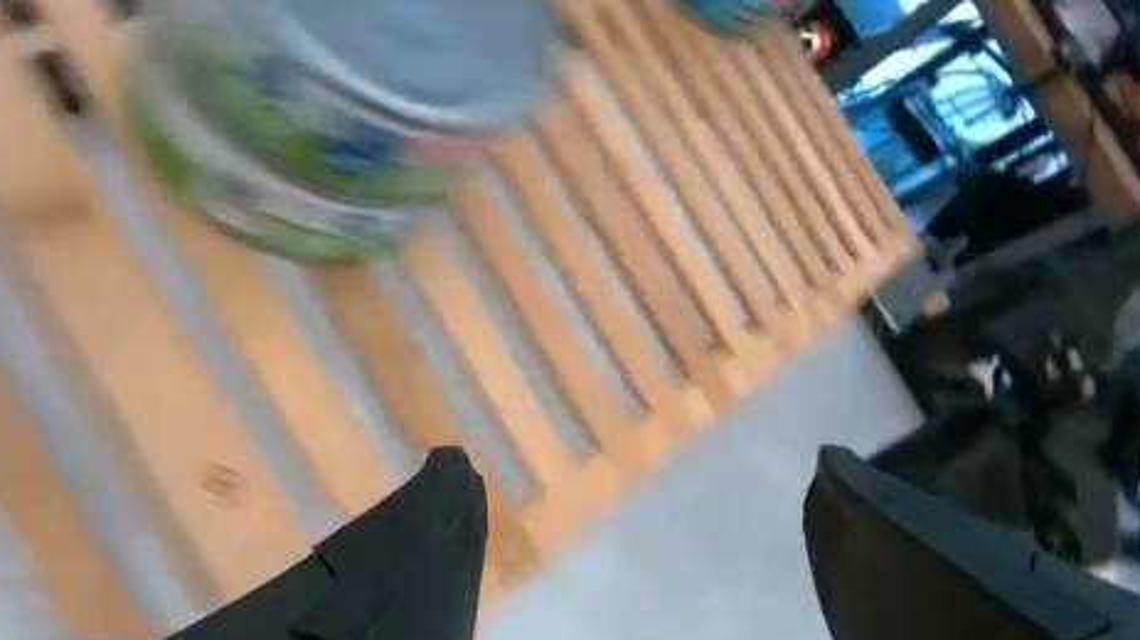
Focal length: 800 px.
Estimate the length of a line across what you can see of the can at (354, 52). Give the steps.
Real size ≈ 8.7 cm
Endpoints: (151, 52), (555, 52)
Size in the image = 555 - 151 = 404 px
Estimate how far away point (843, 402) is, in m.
0.63
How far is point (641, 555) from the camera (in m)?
0.45
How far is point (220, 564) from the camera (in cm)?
15.7
